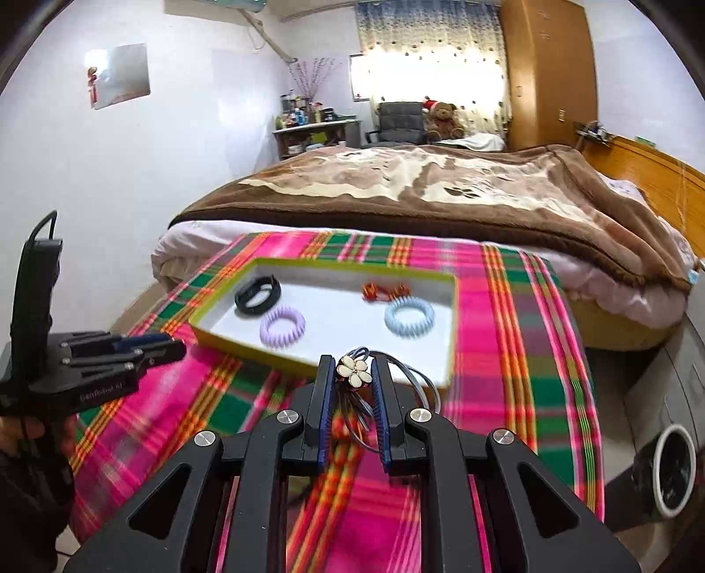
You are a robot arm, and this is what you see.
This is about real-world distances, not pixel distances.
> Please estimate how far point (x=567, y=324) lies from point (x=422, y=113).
242.9 centimetres
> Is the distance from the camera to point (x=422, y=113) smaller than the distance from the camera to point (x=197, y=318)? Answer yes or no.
no
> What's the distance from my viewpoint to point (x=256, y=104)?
183.3 centimetres
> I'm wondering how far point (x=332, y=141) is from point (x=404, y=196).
197.1 centimetres
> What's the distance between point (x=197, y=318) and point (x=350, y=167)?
105.7 centimetres
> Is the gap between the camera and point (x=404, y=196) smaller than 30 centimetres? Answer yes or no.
no
